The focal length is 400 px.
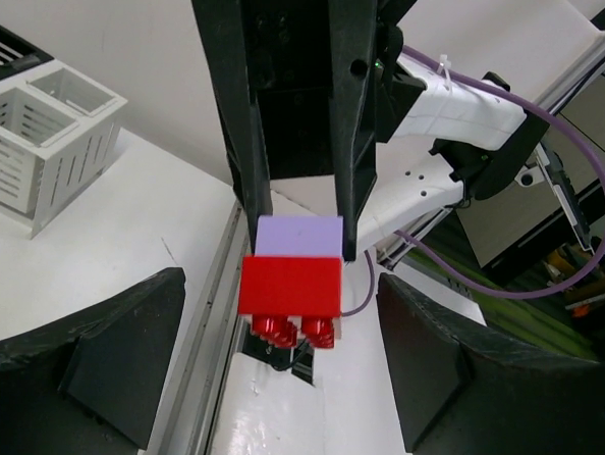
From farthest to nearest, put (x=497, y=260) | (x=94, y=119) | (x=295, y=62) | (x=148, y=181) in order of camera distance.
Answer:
(x=497, y=260), (x=148, y=181), (x=94, y=119), (x=295, y=62)

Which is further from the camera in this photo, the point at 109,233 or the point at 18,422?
the point at 109,233

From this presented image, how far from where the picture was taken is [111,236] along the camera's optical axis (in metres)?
0.549

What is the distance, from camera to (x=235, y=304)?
59.6cm

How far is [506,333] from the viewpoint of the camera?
115.18 inches

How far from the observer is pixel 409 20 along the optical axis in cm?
62.6

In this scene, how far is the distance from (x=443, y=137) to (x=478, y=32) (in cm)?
32.8

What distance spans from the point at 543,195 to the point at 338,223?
352.8 cm

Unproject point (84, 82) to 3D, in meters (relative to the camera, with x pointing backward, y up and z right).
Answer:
(-0.540, 0.198, -0.299)

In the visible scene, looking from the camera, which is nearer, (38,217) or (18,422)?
(18,422)

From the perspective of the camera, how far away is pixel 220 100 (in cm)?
17.6

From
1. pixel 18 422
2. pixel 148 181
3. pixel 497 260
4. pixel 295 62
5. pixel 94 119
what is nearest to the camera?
pixel 18 422

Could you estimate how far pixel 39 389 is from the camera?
0.066 metres

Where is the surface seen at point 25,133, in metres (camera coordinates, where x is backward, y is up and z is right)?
(-0.486, 0.117, -0.343)

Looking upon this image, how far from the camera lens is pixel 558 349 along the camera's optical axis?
3.224m

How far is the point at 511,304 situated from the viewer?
3.322 meters

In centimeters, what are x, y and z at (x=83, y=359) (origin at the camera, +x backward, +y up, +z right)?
(-7.9, -2.7, -4.5)

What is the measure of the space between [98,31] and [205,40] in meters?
0.632

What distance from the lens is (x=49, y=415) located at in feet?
0.224

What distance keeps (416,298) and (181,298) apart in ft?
0.285

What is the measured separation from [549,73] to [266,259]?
71.3cm

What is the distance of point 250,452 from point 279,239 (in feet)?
1.276
